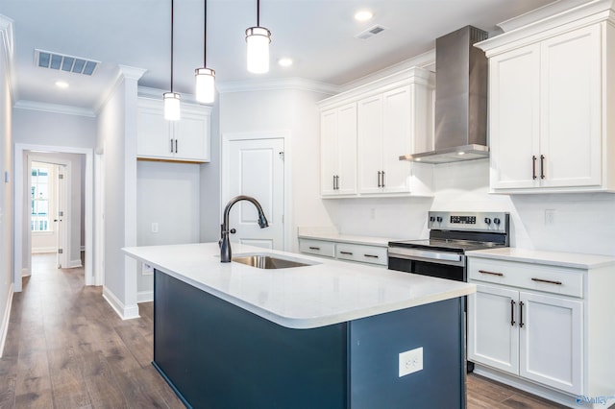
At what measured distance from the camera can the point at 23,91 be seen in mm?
4973

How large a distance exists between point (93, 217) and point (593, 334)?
237 inches

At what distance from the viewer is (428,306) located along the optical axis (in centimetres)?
158

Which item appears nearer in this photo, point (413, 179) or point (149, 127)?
point (413, 179)

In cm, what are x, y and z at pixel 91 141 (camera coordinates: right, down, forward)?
(-319, -93, 597)

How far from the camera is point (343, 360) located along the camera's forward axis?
4.41ft

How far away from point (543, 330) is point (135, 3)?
11.3 feet

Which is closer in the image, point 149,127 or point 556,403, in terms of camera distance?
point 556,403

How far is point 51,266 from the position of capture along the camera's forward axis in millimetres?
7926

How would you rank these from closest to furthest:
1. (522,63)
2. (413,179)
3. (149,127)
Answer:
(522,63) < (413,179) < (149,127)

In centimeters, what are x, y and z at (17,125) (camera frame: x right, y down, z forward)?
(-392, -107, 546)

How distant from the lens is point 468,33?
3.17 meters

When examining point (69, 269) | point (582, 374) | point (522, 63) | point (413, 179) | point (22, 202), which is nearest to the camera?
point (582, 374)

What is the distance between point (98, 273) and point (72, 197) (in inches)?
107

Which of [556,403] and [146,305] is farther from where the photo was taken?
[146,305]

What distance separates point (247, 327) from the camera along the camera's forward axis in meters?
1.85

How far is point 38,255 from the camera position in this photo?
9.41 metres

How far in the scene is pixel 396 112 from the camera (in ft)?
12.3

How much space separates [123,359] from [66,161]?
605 centimetres

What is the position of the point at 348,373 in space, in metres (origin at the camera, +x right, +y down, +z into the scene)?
(0.13, 0.56, 1.32)

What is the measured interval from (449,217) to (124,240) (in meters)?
3.26

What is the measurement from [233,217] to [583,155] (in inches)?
133

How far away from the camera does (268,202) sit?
459 centimetres
